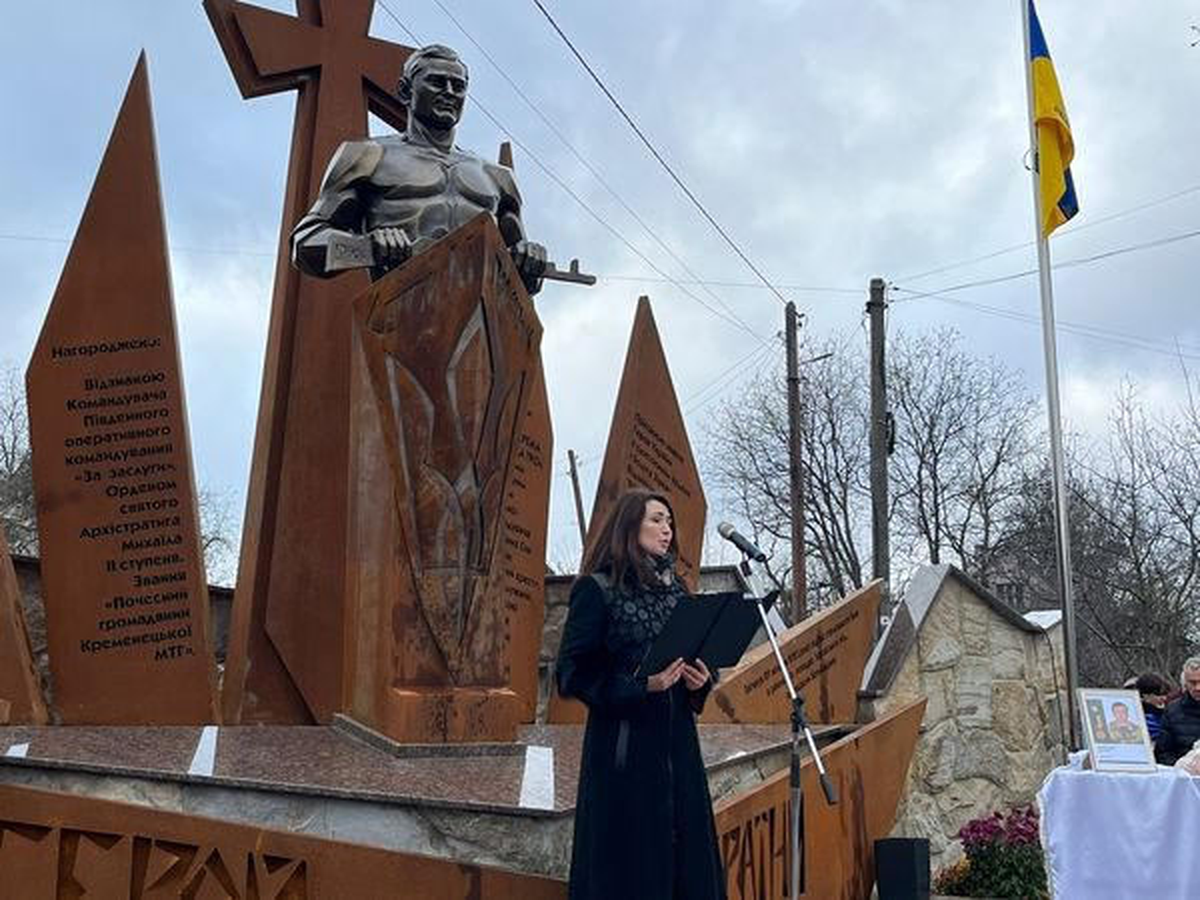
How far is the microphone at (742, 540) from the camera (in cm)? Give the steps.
Edge pixels: (719, 523), (766, 562)
True size across the line of sight ≈ 18.4 cm
Size in pixels = √((766 - 719)² + (562 - 523)²) = 61 px
Focal length ≈ 1260 px
Distance = focal length · true size / size in pixels = 1260 · 18.4 / 61 = 380.1 cm
